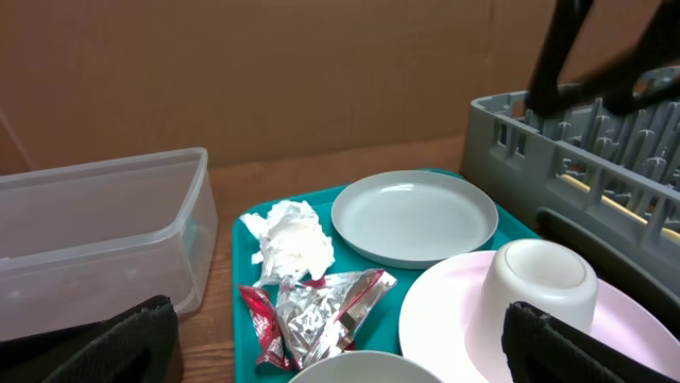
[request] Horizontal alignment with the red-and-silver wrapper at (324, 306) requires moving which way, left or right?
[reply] left
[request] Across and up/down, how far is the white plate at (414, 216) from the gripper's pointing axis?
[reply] right by 8.8 cm, then down by 13.8 cm
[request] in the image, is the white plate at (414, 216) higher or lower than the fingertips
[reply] higher
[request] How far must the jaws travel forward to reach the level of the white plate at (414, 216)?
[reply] 29.3 cm
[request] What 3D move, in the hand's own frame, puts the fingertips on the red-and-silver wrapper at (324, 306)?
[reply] left by 1.3 cm, then down by 13.0 cm, then forward by 13.6 cm
